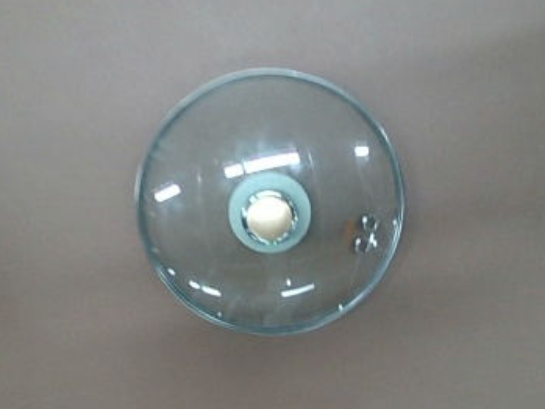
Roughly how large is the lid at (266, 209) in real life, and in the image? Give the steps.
Actual size ≈ 23.7 cm
Edge pixels: (211, 320), (330, 83)
Apparent size = sqrt((330 - 211)^2 + (320 - 83)^2) = 265 px
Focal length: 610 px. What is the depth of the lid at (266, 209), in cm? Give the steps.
Depth = focal length * actual size / apparent size = 610 * 23.7 / 265 = 54.6 cm
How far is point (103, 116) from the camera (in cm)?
53.1
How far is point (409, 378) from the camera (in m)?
0.560
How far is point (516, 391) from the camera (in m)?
0.555
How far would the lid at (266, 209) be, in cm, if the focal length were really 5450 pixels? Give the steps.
Depth = focal length * actual size / apparent size = 5450 * 23.7 / 265 = 487.4 cm
